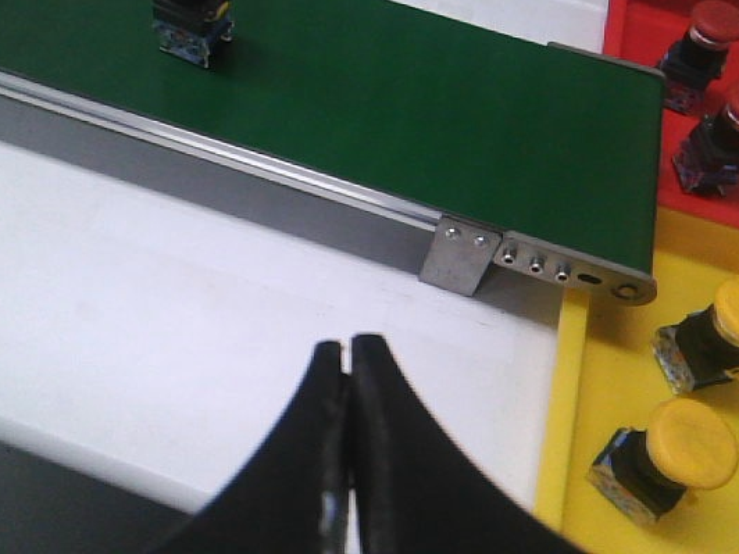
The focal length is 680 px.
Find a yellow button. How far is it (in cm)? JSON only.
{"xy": [689, 442], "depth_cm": 29.1}
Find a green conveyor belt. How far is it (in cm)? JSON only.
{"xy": [502, 131], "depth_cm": 39.0}
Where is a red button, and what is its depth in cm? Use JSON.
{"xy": [717, 20], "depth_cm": 45.2}
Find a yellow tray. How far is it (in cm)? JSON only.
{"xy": [609, 383], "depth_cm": 38.1}
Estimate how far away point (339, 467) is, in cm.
7.9
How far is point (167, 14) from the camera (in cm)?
37.3
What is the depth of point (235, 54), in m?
0.404
